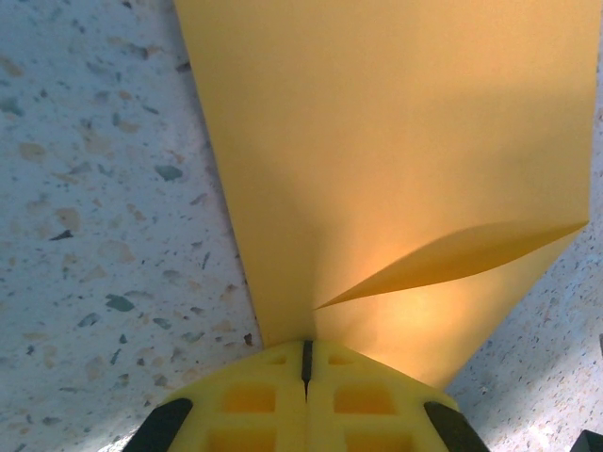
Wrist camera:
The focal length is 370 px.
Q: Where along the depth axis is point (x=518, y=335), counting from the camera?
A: 5.4 inches.
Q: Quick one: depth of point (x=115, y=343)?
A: Roughly 2.8 inches from the viewpoint.
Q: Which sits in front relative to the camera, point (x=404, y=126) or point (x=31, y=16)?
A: Point (x=31, y=16) is nearer the lens.
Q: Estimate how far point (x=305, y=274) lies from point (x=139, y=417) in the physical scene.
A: 1.9 inches
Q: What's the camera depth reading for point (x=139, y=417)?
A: About 3.1 inches.
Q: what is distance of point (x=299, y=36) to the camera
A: I'd say 2.5 inches.
